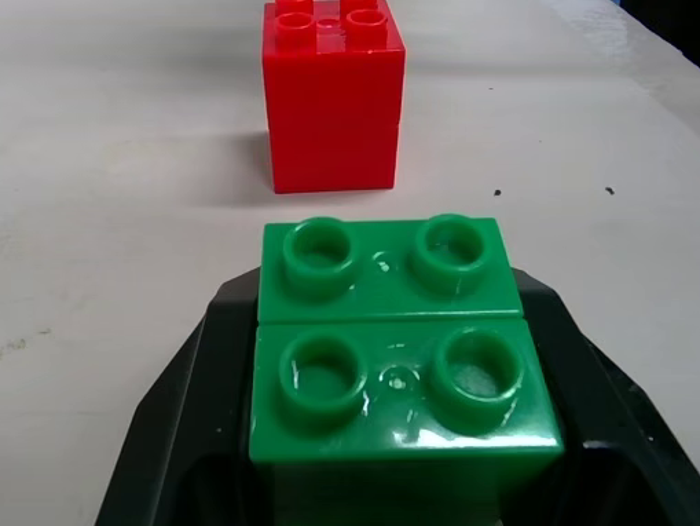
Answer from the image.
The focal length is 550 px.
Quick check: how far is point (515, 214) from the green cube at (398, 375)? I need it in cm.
8
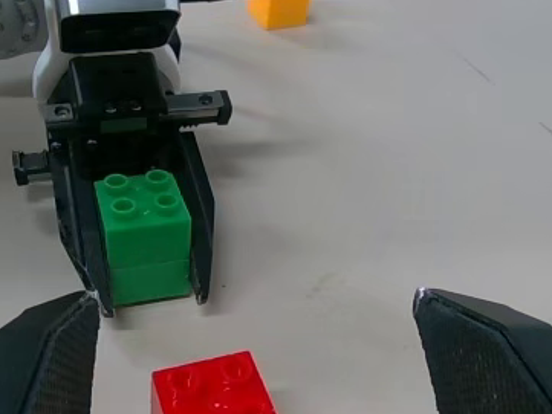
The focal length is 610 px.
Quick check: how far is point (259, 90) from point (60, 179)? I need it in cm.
15
